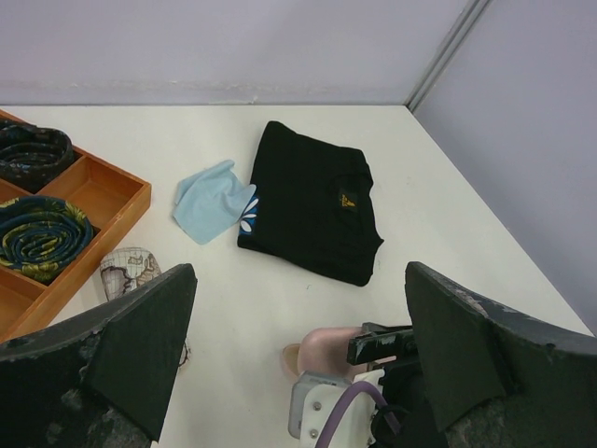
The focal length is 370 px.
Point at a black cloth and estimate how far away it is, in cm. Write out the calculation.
Pixel: (312, 218)
Opposite edges: (251, 182), (374, 223)
Apparent size = √((374 - 251)² + (223 - 182)²) = 130 px
Real size ≈ 21.6 cm
Distance = focal length × real size / apparent size = 370 × 21.6 / 130 = 61.5 cm
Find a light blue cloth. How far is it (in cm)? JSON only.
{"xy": [212, 200], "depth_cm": 53.9}
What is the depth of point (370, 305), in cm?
52.9
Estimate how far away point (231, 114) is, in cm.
67.8
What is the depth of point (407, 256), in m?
0.615
